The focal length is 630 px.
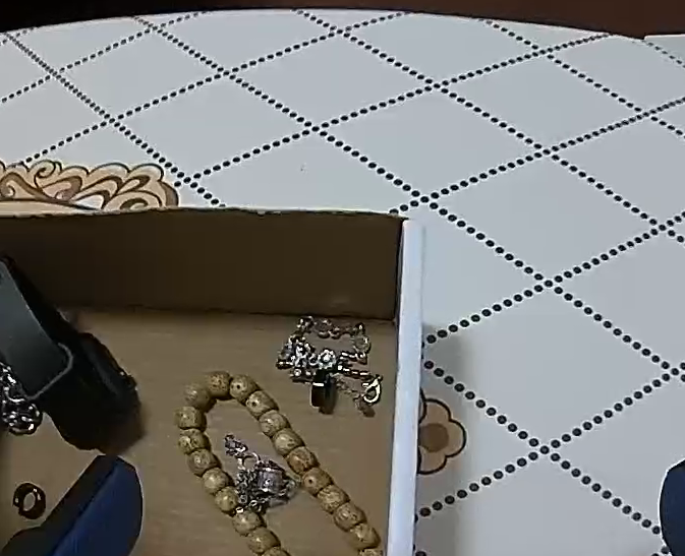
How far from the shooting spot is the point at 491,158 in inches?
10.88

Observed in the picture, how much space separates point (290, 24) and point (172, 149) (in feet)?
0.326

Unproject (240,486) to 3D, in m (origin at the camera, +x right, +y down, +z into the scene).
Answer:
(-0.037, 0.074, 0.213)

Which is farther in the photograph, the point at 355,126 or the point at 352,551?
the point at 355,126

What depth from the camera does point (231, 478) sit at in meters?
0.216

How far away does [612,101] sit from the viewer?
0.289m

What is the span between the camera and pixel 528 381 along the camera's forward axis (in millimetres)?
228

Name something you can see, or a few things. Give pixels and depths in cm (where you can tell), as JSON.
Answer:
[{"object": "small ring", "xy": [31, 496]}, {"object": "black smart band", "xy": [54, 352]}, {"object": "silver chain", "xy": [5, 403]}, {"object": "open cardboard box", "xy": [403, 458], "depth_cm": 14.9}, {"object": "table", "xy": [558, 255], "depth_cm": 25.2}, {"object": "wooden bead bracelet", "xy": [283, 489]}]

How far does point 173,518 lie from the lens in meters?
0.213

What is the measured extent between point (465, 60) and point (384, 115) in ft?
0.187

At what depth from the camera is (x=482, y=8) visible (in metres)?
0.986

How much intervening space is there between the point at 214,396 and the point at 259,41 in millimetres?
194

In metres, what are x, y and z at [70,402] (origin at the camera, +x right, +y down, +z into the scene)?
(-0.094, 0.042, 0.199)

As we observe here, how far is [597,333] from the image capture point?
235 millimetres

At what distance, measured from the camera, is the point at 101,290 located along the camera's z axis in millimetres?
234

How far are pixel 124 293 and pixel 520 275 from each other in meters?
0.158

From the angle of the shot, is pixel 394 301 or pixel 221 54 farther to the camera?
pixel 221 54
